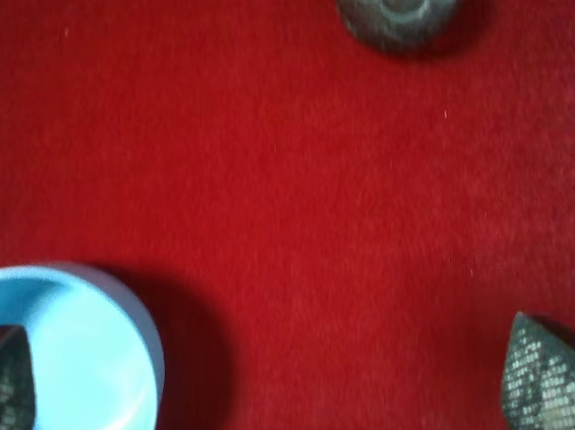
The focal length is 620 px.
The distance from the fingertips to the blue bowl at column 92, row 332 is 226 mm.
